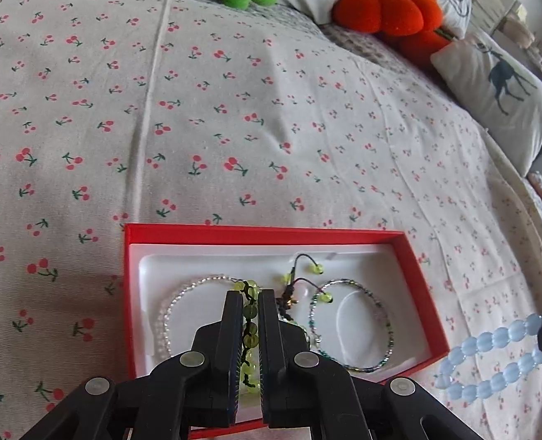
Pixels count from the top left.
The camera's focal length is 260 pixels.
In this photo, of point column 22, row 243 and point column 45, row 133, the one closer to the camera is point column 22, row 243.
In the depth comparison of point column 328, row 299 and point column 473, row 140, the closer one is point column 328, row 299.
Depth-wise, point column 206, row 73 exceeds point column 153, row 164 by 0.074 metres.
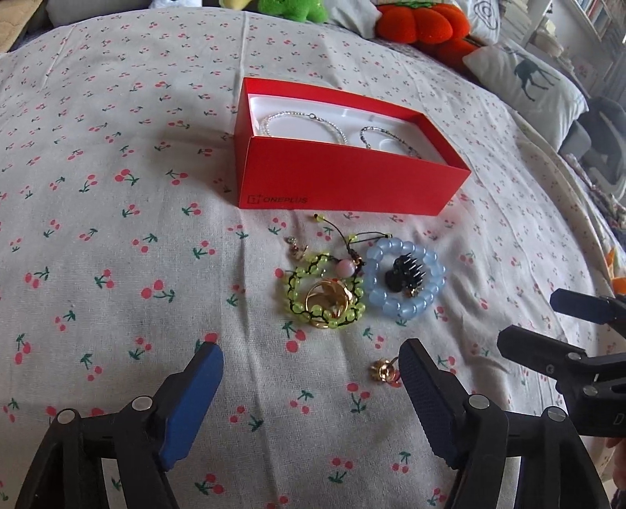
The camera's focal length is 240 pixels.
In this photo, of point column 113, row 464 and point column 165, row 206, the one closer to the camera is point column 113, row 464.
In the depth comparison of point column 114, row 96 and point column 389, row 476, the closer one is point column 389, row 476.
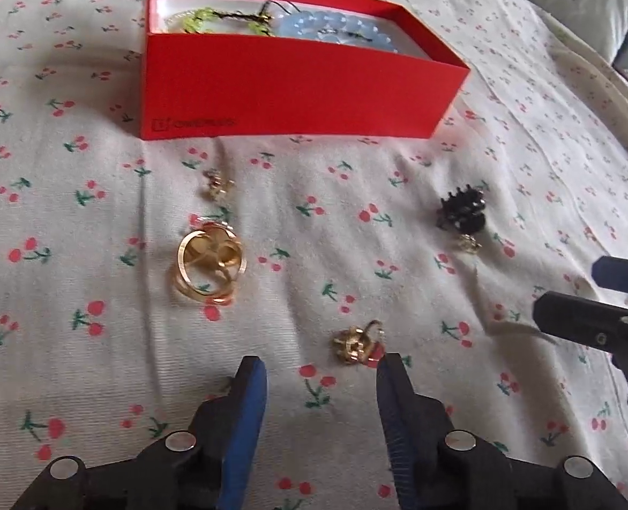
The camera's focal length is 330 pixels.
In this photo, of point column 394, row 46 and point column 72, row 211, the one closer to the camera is point column 72, row 211.
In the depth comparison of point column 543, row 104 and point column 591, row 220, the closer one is point column 591, row 220.
